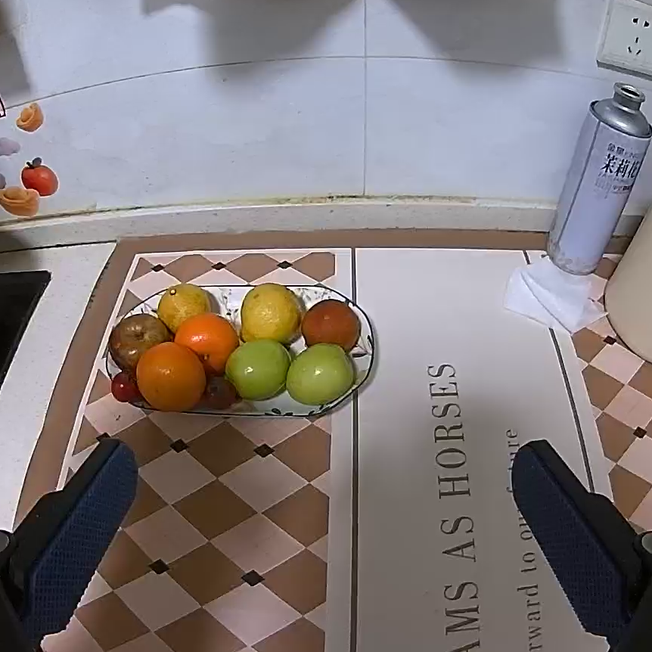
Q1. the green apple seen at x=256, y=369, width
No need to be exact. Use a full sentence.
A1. The width of the green apple seen at x=256, y=369 is 2 inches.

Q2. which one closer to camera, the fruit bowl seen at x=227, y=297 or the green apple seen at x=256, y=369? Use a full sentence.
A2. Of the two, the fruit bowl seen at x=227, y=297 and the green apple seen at x=256, y=369, the one nearest the camera is the green apple.

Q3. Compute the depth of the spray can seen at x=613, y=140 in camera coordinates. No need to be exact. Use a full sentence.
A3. From the look of it, the spray can seen at x=613, y=140 is 16 inches from the camera.

